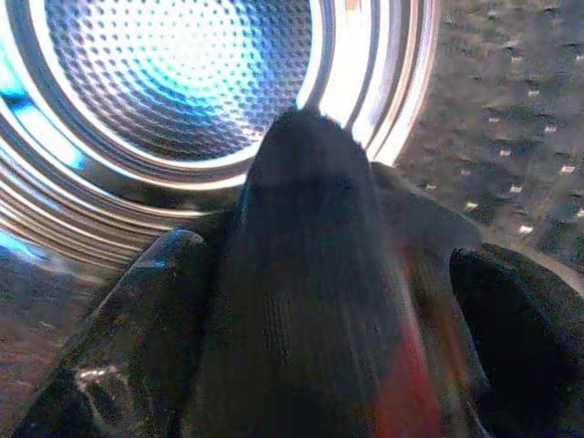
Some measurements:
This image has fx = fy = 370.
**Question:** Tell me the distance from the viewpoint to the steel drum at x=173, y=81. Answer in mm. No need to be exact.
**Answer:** 450 mm

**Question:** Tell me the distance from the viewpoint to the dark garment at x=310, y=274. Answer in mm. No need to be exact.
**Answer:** 79 mm

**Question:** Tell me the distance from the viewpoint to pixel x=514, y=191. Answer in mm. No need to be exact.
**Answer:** 359 mm

